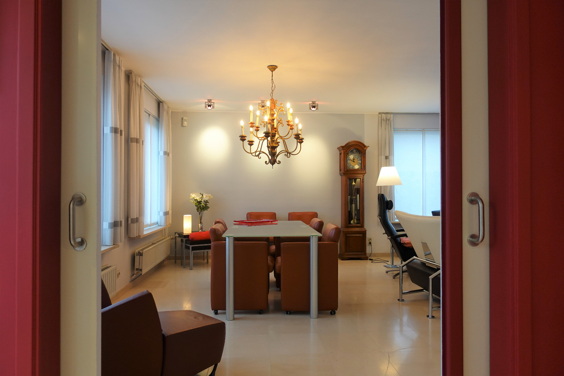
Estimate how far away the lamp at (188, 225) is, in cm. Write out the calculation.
Opposite edges: (187, 214), (187, 234)
Actual span ≈ 30.6 cm
Span in the image = 234 - 214 = 20 px
Focal length ≈ 380 px
Distance from the camera = focal length · actual span / span in the image = 380 · 30.6 / 20 = 581.4 cm
